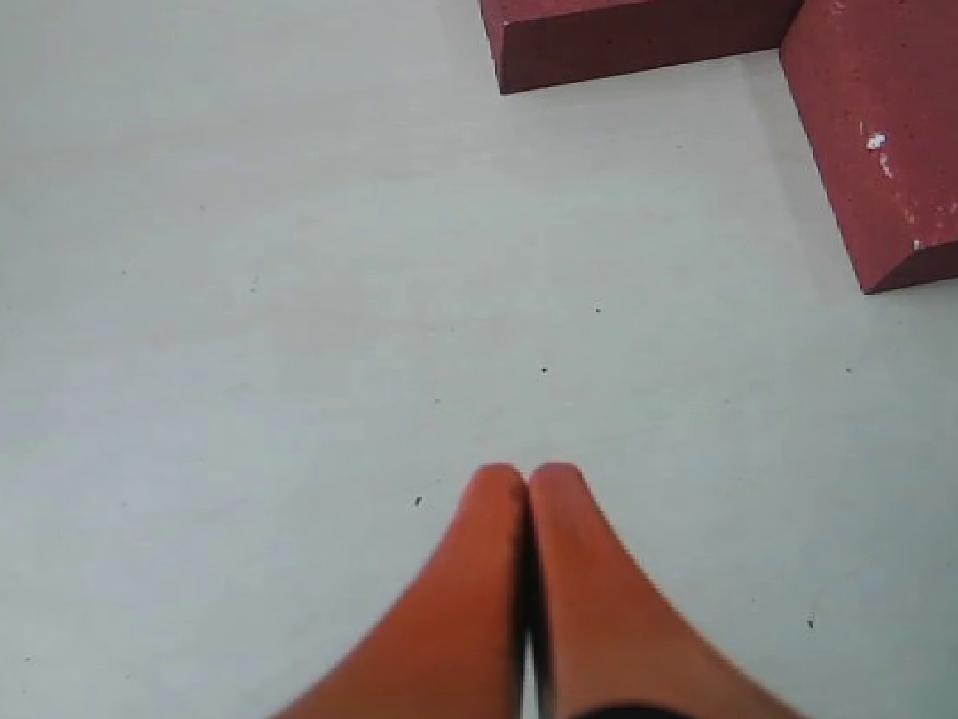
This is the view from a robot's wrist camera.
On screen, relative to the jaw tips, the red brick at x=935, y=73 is higher.
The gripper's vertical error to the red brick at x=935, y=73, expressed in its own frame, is 35 mm up.
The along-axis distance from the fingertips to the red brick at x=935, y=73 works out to 247 mm.
